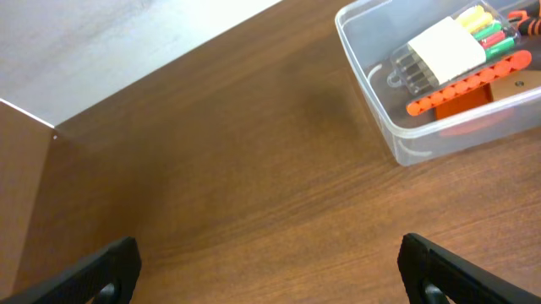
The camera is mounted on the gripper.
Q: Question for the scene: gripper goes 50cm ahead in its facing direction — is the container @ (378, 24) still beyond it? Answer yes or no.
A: no
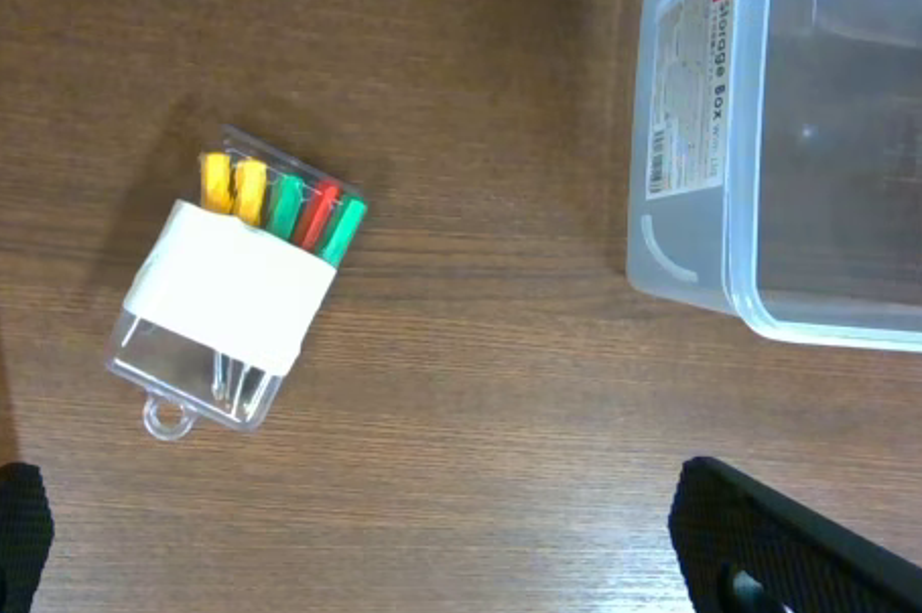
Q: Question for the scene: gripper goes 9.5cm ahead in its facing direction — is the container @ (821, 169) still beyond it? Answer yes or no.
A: yes
